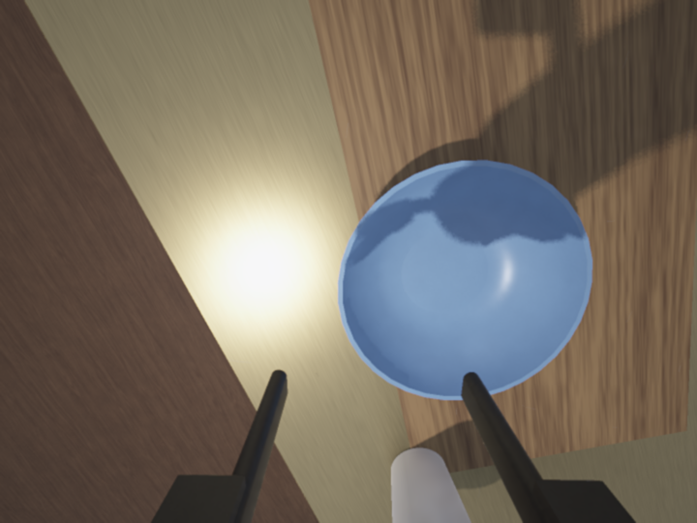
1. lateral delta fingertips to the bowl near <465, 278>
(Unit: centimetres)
7.6 cm to the right, more or less.
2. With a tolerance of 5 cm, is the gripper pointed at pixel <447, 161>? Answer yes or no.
no
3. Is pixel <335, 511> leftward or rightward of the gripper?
That's left.
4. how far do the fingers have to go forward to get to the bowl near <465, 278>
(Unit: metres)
The bowl near <465, 278>: 0.119 m.
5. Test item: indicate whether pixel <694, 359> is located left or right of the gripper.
Right, I think.
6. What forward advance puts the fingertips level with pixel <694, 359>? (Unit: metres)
Roughly 0.123 m.
